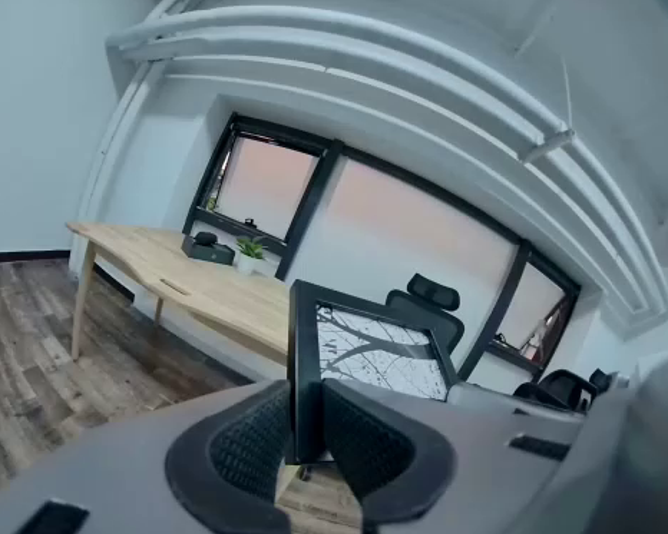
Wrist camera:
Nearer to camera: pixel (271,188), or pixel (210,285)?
The nearer one is pixel (210,285).
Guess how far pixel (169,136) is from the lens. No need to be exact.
Around 1.2 m.
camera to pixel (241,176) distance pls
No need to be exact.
1.6 m from the camera.
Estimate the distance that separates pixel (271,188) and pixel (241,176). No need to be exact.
Approximately 0.3 m.
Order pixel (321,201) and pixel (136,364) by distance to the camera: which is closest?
Closer: pixel (136,364)
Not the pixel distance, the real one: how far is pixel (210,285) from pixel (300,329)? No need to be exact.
Best guess: 0.7 m.
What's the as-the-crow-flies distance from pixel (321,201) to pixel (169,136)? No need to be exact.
Somewhere around 1.3 m.
